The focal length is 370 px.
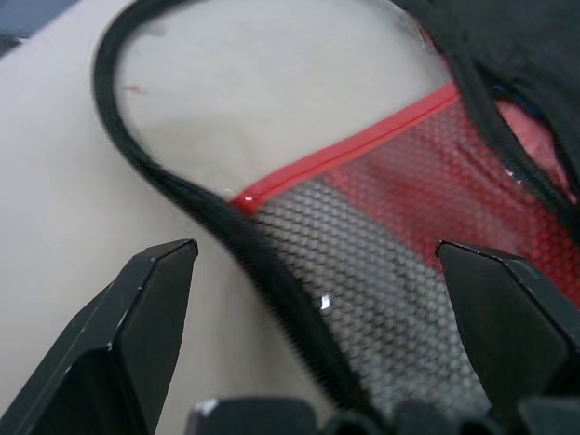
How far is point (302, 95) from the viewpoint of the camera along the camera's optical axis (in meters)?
0.166

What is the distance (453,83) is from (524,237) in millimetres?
78

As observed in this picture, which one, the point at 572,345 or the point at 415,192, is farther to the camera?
the point at 415,192

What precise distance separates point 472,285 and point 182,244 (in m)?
0.071

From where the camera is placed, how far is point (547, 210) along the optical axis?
12.9 cm

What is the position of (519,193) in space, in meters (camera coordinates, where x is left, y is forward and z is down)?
(-0.084, 0.134, -0.009)

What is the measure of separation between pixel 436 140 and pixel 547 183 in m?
0.043

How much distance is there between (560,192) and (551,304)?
8.6 cm

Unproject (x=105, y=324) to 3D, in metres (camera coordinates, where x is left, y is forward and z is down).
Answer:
(0.031, 0.061, 0.018)

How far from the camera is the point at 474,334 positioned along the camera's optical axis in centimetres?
8.2

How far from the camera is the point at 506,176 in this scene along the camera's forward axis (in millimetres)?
137

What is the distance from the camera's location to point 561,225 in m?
0.126

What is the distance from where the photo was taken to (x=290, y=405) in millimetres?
56

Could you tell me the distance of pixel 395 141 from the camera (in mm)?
151

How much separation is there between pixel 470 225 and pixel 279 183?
70 millimetres

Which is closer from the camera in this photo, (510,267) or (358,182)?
(510,267)

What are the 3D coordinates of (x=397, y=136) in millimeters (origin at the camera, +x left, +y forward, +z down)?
(-45, 152, -34)

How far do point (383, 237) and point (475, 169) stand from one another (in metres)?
0.050

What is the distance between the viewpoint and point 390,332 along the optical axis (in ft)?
0.357

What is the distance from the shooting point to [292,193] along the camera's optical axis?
13.2 centimetres
